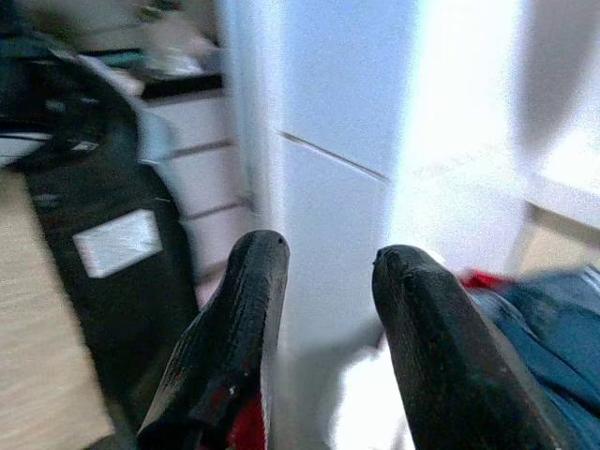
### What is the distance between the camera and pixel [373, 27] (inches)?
8.6 inches

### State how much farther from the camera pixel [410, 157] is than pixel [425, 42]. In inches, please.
1.4 inches

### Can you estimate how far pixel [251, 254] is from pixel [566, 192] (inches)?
17.4 inches

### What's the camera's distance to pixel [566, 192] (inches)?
16.0 inches

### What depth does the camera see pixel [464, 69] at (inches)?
8.6 inches

